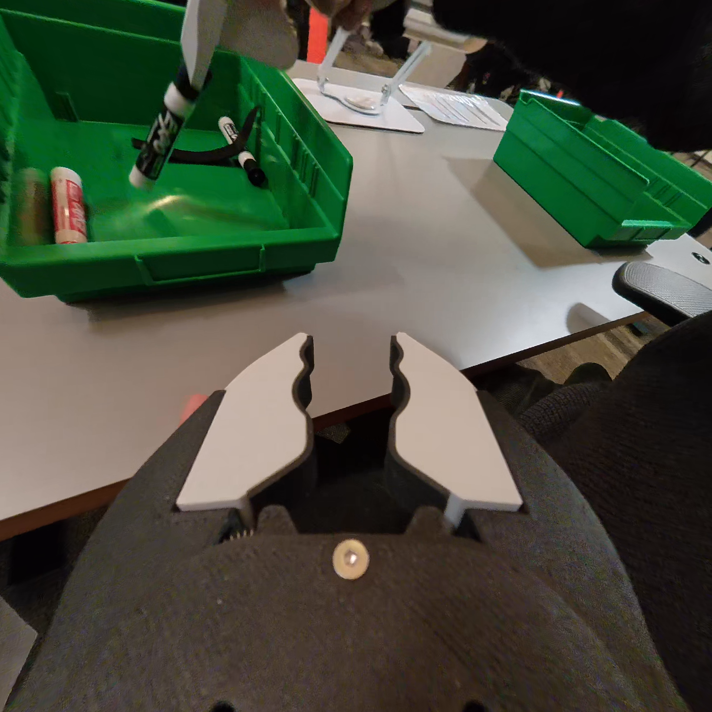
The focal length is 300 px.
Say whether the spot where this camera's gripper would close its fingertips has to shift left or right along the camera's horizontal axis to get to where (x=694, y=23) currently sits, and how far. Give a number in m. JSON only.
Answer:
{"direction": "right", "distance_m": 0.186}

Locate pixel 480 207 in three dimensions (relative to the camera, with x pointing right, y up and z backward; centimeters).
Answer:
(19.0, 22.6, -45.4)

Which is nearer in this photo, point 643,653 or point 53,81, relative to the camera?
point 643,653

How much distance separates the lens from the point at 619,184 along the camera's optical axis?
400 millimetres

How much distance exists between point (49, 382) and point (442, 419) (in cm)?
22.5

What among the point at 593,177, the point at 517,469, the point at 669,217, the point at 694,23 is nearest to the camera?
the point at 517,469

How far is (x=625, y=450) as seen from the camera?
0.19m

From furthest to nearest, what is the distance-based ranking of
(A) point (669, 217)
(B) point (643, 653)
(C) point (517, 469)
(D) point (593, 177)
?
(A) point (669, 217), (D) point (593, 177), (C) point (517, 469), (B) point (643, 653)

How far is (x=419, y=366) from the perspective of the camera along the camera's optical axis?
4.07 inches

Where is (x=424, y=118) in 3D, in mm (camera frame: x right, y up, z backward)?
(144, 498, -625)

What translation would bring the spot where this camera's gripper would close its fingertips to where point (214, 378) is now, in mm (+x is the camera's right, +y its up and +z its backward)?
(-95, -24, -58)

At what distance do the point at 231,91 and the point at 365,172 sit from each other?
18.3cm

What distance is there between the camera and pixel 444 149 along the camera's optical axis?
55.0 centimetres

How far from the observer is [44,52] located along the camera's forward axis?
0.28m

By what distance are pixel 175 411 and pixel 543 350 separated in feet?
1.15

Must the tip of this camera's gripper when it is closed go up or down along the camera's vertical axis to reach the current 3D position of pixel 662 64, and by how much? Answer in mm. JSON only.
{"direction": "up", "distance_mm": 167}

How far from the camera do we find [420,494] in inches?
2.72

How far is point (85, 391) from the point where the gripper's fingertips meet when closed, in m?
0.17

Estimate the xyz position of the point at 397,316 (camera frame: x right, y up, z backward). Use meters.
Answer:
(0.039, 0.037, -0.280)

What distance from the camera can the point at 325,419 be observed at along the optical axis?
8.36 inches

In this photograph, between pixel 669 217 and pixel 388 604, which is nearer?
pixel 388 604

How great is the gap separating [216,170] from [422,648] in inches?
16.38

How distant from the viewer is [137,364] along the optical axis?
195 mm

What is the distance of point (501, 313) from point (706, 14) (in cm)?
21.4

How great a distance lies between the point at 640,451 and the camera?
184mm

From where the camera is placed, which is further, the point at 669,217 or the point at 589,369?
the point at 669,217

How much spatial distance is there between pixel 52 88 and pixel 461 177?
1.702 feet
